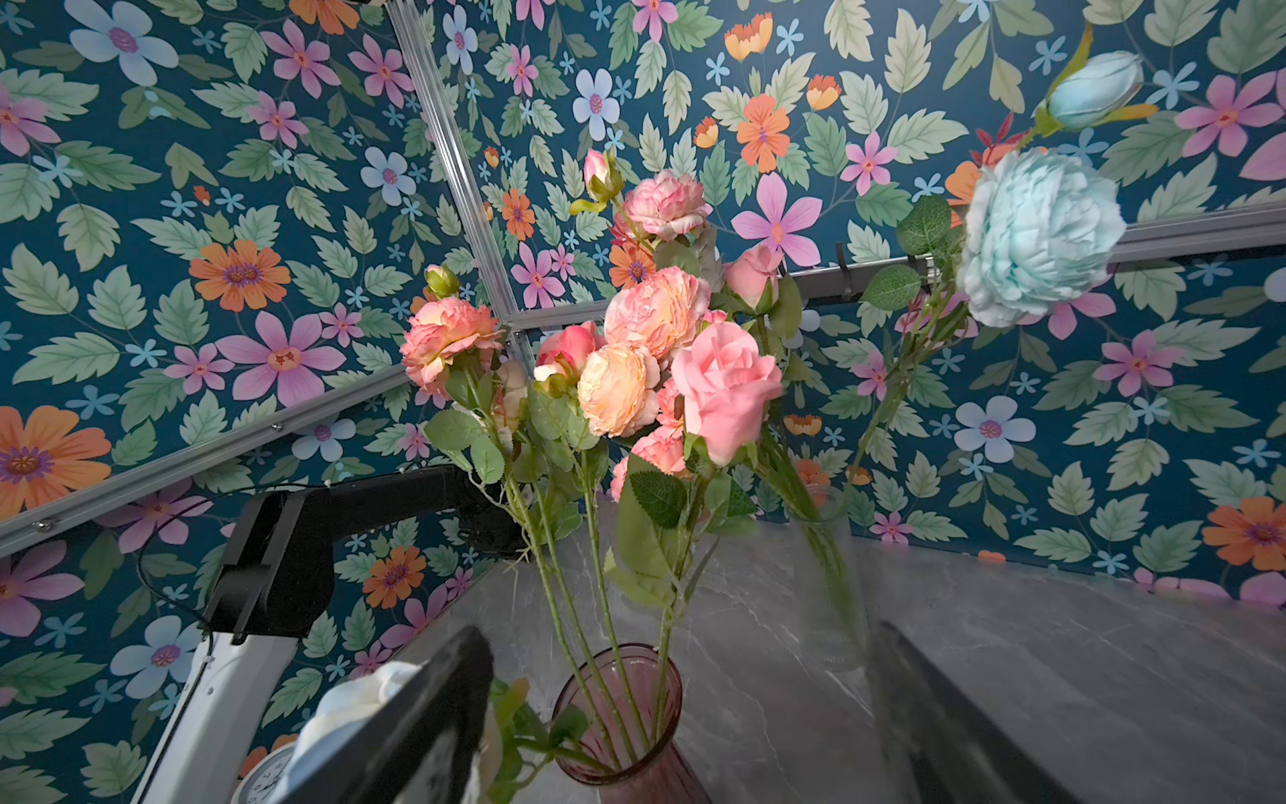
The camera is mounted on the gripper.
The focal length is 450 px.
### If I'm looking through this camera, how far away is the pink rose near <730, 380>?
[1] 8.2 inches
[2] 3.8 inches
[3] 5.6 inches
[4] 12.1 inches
1

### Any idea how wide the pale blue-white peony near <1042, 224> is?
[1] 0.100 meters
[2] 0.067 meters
2

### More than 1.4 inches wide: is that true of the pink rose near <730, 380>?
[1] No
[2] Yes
2

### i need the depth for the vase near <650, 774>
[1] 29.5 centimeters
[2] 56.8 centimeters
1

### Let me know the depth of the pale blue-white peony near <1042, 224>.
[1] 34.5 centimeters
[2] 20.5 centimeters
2

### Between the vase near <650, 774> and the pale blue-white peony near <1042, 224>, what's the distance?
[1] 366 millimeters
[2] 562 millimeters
1

